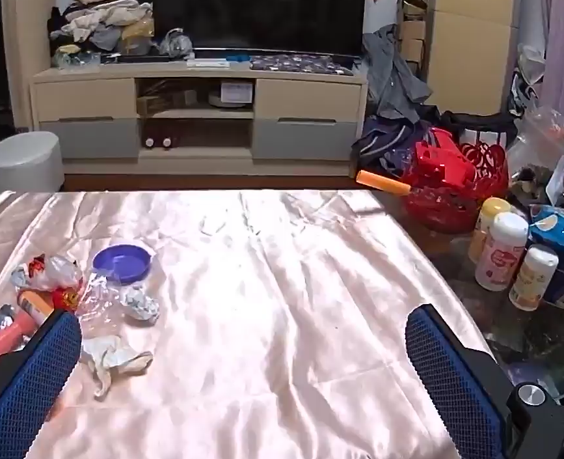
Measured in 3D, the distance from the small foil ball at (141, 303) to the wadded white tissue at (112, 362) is 0.08 metres.
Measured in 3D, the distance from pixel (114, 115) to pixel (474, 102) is 1.71 metres.
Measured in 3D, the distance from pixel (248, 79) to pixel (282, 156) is 0.37 metres.
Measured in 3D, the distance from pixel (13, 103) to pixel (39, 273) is 1.44 metres.
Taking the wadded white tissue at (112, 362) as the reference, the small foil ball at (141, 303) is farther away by 0.06 metres.
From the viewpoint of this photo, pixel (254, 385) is 0.37 metres away.
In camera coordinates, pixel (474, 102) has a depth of 1.77 metres.
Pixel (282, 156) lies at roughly 1.75 metres from the camera.
